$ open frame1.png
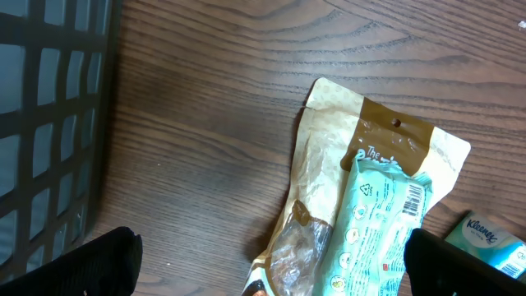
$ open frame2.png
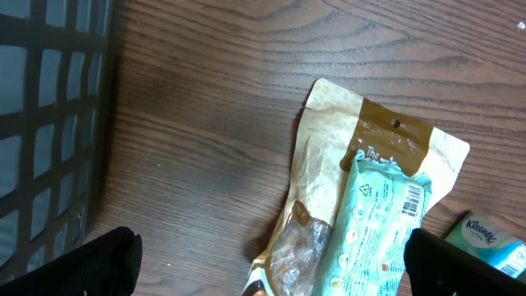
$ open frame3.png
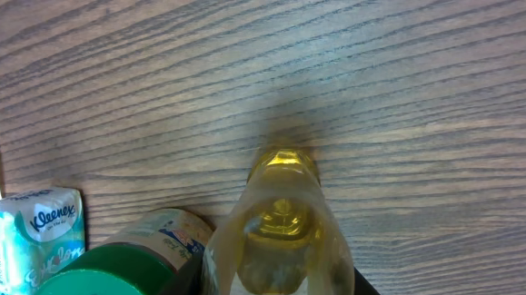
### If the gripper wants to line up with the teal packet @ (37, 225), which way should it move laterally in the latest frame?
left

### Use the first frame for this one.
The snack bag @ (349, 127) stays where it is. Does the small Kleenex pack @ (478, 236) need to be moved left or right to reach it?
left

